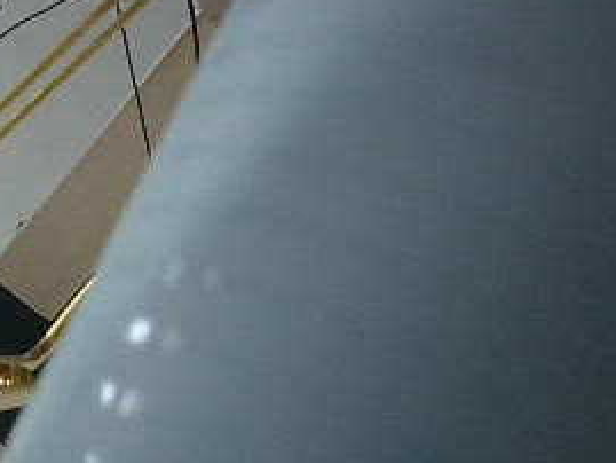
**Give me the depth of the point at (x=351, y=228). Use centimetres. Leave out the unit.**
9.8

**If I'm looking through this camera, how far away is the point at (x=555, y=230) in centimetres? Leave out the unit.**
9.7

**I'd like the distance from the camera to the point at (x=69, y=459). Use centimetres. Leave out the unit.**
10.0

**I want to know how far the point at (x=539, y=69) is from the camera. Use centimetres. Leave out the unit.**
10.0

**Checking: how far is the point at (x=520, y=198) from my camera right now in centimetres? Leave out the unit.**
9.7

